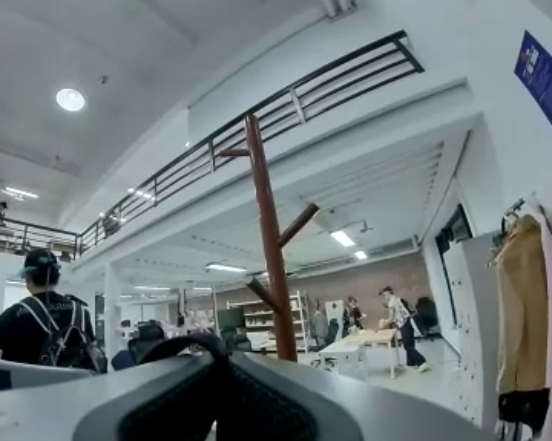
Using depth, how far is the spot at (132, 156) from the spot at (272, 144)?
13.0 ft or so.
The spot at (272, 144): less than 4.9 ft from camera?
No.
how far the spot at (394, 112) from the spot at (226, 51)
I get 10.4 ft.
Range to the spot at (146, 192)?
The depth is 12.5 ft.
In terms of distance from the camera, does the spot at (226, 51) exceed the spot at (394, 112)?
Yes.
